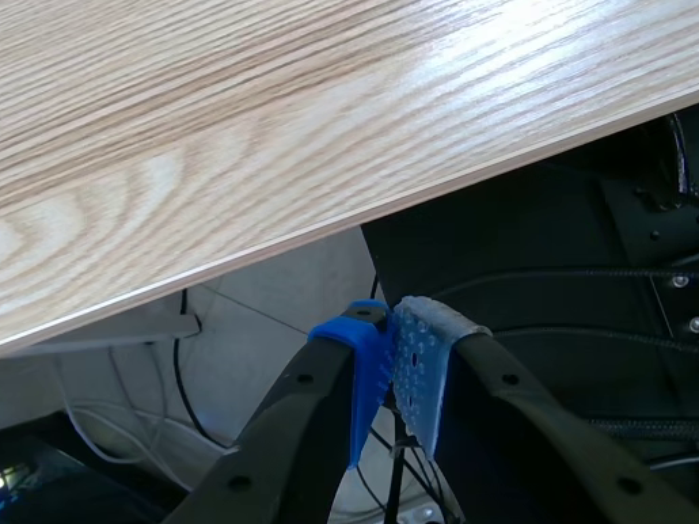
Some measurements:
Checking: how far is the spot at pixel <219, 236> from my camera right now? Close to 14.7 cm.
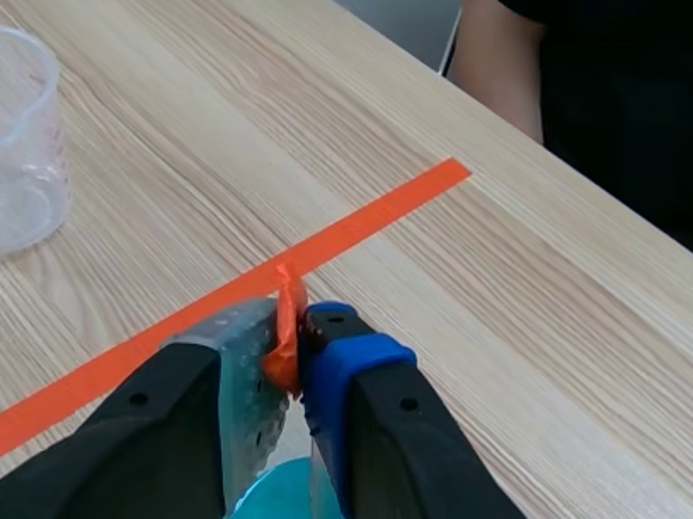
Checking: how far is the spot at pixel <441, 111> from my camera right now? Close to 47.9 cm.
